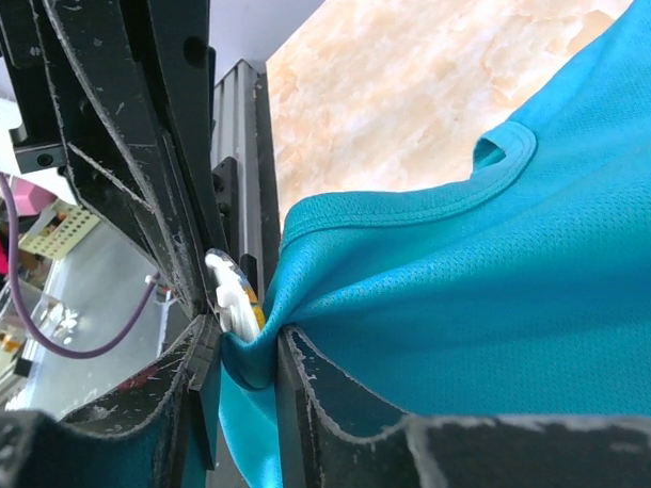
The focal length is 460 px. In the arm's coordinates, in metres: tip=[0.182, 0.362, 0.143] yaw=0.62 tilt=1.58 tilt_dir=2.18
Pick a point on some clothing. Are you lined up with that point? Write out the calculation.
Clothing: at (501, 292)
Spot straight below the gripper: (245, 322)
Error right in the image ≈ 0.065 m
Error up in the image ≈ 0.004 m
Image right, in the arm's axes = (cos(yaw), sin(yaw)) = (cos(0.62), sin(0.62)) = (0.814, 0.581)
Image up, in the arm's axes = (-sin(yaw), cos(yaw)) = (-0.581, 0.814)
Move = error right × image right + error up × image up = 0.065 × (0.814, 0.581) + 0.004 × (-0.581, 0.814) = (0.051, 0.041) m
New position = tip + move = (0.182, 0.362) + (0.051, 0.041) = (0.233, 0.403) m
Length of the move = √(0.051² + 0.041²) = 0.065 m
Lined up (within 0.02 m)? 0.065 ≥ 0.02, so no
